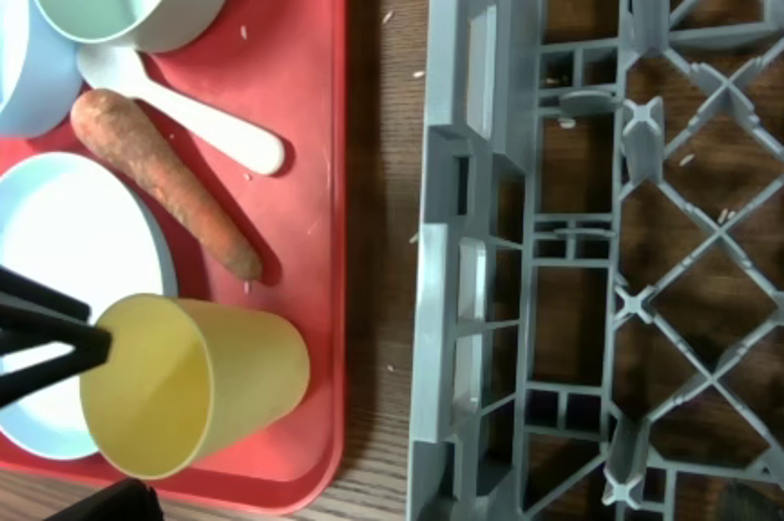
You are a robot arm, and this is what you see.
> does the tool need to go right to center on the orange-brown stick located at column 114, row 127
nope
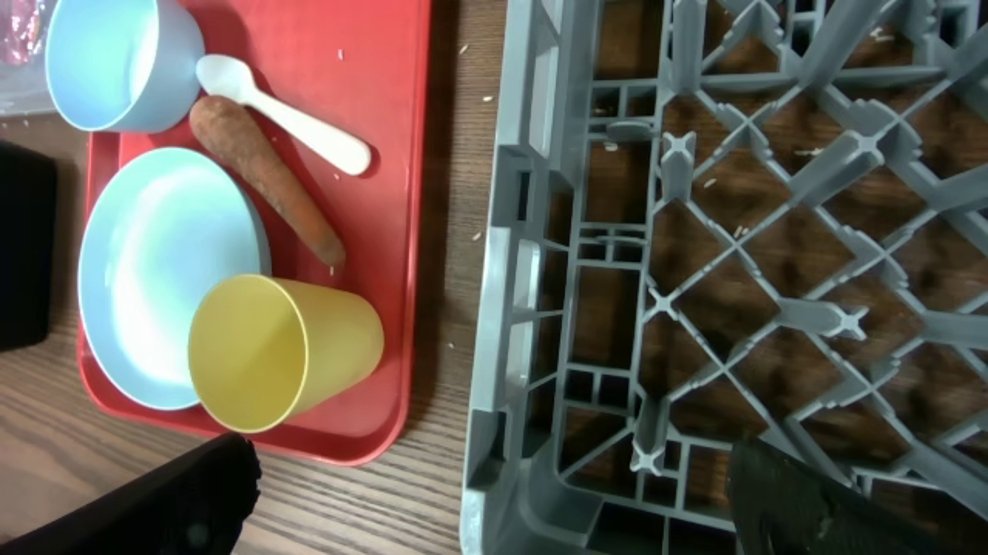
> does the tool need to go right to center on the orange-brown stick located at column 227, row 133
nope
